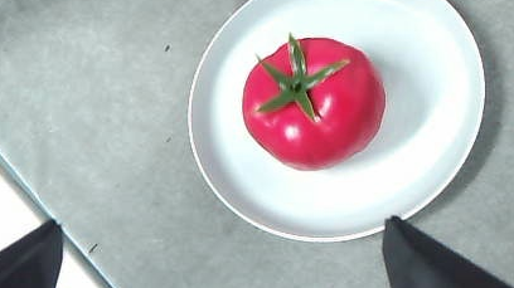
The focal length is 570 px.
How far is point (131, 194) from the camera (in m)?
0.403
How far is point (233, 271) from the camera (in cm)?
35.3
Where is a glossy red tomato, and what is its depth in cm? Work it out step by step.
Position in the image: (315, 101)
Edge pixels: (267, 149), (363, 53)
Apparent size = sqrt((363 - 267)^2 + (149 - 53)^2) = 136 px
Physical size ≈ 7.6 cm
Distance from the camera = focal length * physical size / apparent size = 570 * 7.6 / 136 = 31.9 cm
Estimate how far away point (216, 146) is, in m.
0.381
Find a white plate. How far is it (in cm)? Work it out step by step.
Position in the image: (421, 48)
Edge pixels: (201, 170), (471, 35)
Apparent size = sqrt((471 - 201)^2 + (170 - 35)^2) = 302 px
Physical size ≈ 18.4 cm
Distance from the camera = focal length * physical size / apparent size = 570 * 18.4 / 302 = 34.7 cm
